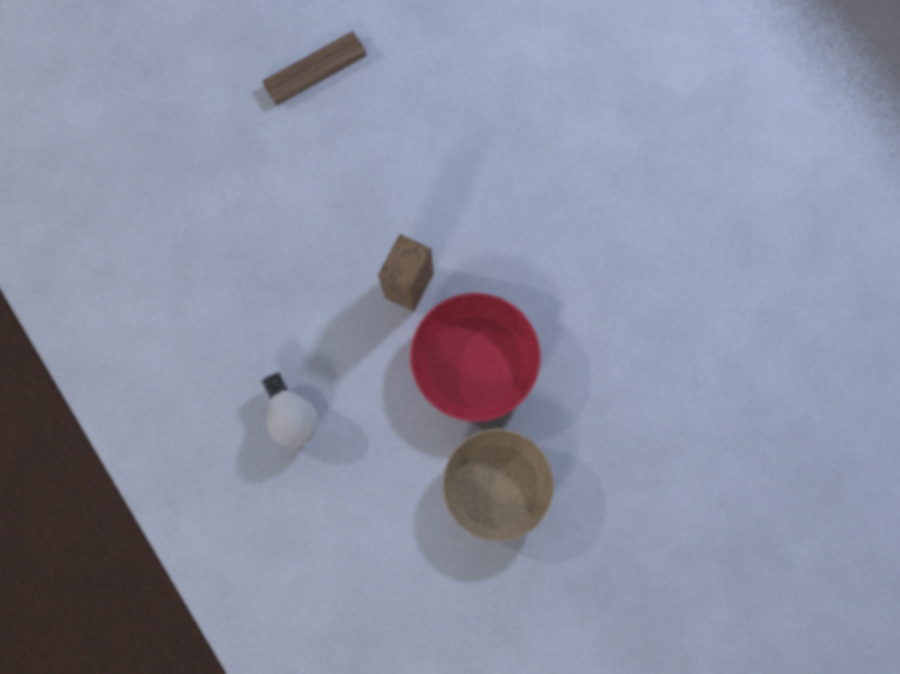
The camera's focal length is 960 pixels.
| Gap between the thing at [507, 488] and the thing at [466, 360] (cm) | 0.7 centimetres |
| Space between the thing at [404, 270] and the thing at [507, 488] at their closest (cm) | 11.1 centimetres |
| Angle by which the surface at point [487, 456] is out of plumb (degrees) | 89° |
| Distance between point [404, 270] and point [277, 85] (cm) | 21.8 centimetres |
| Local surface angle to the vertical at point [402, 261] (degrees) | 90° |
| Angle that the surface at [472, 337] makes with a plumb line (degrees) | 90° |
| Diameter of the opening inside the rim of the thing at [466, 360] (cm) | 9.6 centimetres |
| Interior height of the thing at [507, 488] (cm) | 2.5 centimetres |
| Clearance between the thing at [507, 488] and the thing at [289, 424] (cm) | 10.2 centimetres |
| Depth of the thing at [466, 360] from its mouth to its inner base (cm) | 2.5 centimetres |
